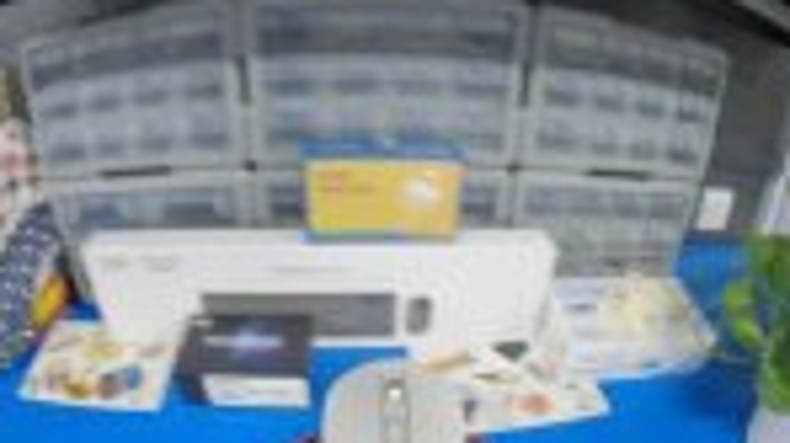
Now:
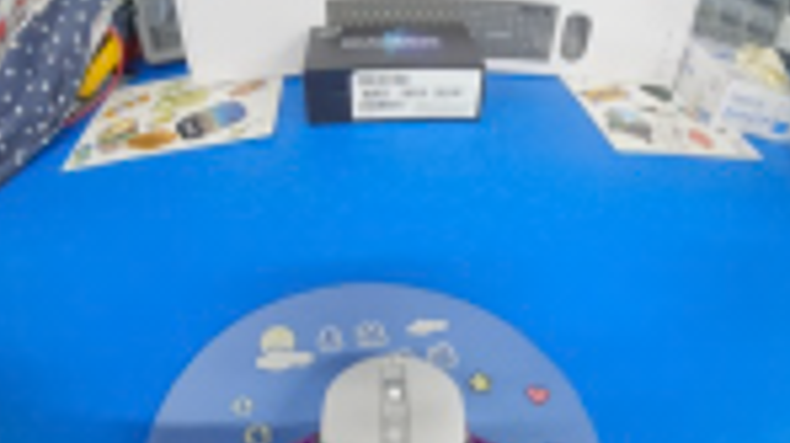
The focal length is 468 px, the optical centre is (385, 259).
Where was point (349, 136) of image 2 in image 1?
[213, 417]
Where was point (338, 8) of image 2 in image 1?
[209, 300]
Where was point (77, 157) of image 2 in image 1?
[29, 387]
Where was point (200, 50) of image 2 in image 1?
[113, 317]
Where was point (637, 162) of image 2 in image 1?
out of view
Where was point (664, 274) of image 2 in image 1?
out of view
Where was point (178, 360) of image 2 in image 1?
out of view
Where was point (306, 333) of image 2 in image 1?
out of view
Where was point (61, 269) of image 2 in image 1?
out of view
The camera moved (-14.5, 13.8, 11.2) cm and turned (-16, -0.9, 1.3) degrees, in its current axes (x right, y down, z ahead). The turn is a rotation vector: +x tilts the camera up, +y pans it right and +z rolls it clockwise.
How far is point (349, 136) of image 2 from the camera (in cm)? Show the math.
Match in image 1: (213, 417)
Lens distortion: too large to triangulate
Estimated depth ≈ 36.0 cm
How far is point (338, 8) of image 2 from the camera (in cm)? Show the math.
Match in image 1: (209, 300)
Lens distortion: too large to triangulate
Estimated depth ≈ 37.6 cm
